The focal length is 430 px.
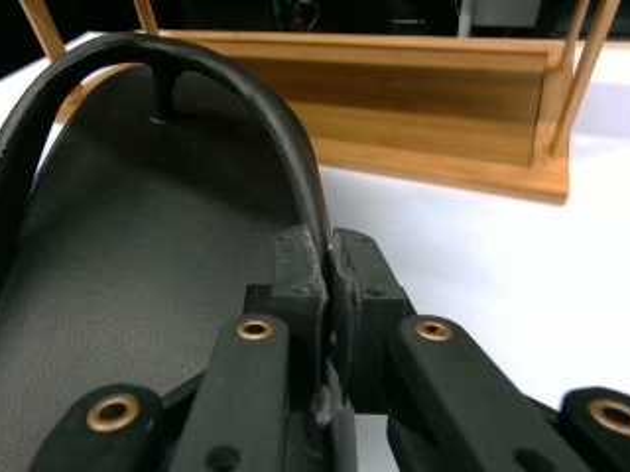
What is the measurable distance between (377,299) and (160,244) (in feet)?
0.372

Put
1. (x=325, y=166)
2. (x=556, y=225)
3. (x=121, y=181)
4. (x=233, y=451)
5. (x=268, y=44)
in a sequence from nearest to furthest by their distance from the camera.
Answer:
(x=233, y=451) → (x=121, y=181) → (x=556, y=225) → (x=325, y=166) → (x=268, y=44)

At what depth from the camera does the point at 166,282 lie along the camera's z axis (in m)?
0.156

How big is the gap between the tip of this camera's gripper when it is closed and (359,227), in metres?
0.148

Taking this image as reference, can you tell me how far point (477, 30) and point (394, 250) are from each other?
163.8 cm

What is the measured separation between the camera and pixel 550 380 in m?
0.182

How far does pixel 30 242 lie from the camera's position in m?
0.168

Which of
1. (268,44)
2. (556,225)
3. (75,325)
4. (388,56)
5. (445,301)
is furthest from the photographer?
(268,44)

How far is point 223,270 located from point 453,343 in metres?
0.102

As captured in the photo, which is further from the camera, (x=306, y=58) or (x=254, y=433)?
(x=306, y=58)

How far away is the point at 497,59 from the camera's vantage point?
398 millimetres

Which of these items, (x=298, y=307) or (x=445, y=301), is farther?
(x=445, y=301)

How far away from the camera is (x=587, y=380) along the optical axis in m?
0.181

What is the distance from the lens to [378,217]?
0.263m

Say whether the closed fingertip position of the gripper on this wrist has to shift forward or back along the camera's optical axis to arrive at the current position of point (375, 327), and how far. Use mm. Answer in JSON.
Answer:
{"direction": "back", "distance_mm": 36}

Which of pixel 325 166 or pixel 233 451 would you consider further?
pixel 325 166

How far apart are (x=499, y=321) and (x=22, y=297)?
204 mm

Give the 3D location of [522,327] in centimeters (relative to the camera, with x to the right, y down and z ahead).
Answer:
(9.4, 4.2, 20.1)

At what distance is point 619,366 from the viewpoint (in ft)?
0.604

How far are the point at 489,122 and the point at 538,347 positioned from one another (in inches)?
7.29

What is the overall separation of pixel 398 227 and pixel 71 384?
18.5 centimetres

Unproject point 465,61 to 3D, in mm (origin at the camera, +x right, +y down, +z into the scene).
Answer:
(137, -159, 400)

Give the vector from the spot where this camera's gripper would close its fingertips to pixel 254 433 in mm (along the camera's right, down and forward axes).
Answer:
(-7, 17, -62)

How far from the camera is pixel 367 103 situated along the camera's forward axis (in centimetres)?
36.1

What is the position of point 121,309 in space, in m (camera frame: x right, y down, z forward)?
(-0.071, 0.027, 0.151)

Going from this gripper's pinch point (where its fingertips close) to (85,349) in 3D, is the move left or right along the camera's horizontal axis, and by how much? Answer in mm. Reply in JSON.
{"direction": "left", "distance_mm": 79}

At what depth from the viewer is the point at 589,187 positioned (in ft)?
0.877
